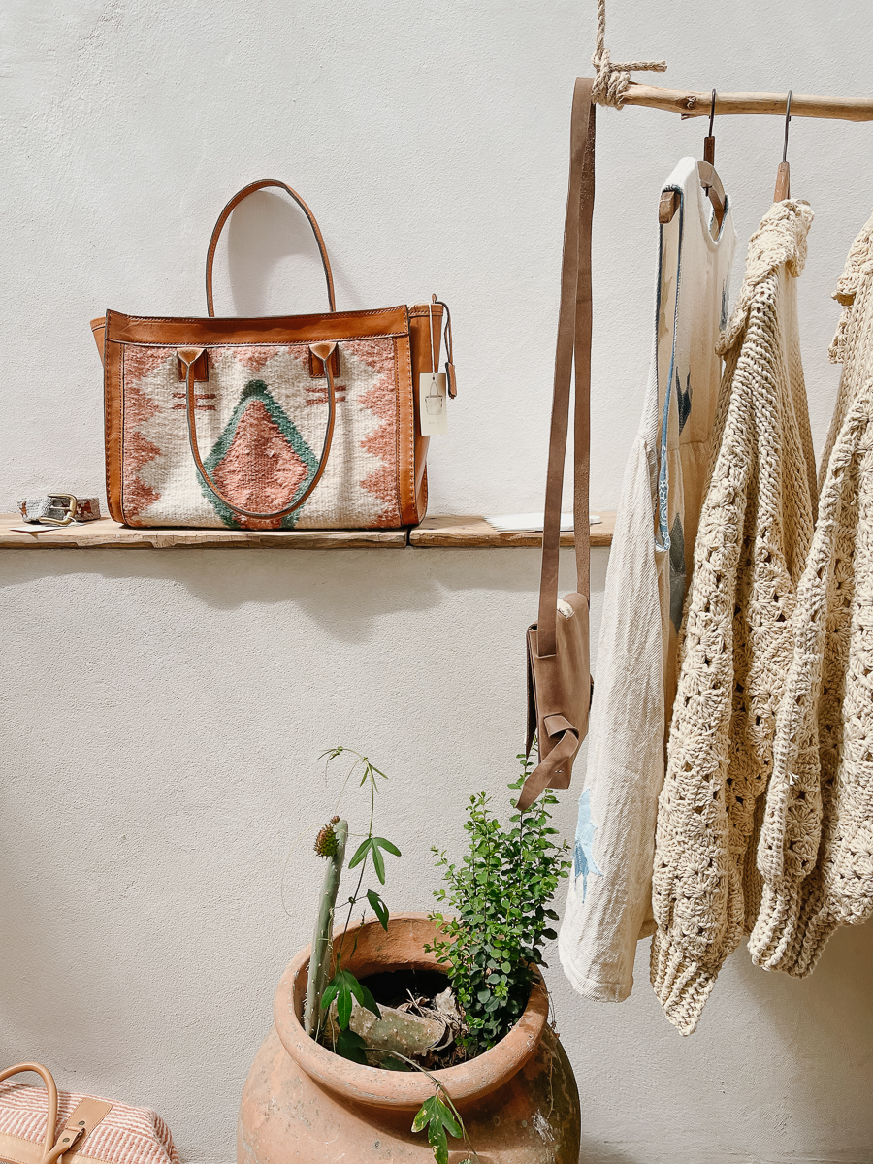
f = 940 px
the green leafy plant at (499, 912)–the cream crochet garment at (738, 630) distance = 43.6 cm.
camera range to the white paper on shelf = 115.8 cm.
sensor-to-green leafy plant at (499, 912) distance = 101.6 cm.
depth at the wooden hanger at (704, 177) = 82.0 cm.
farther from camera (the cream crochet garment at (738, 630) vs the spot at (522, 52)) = The spot at (522, 52).
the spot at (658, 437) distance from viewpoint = 74.8 cm.
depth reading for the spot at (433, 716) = 120.8 cm.
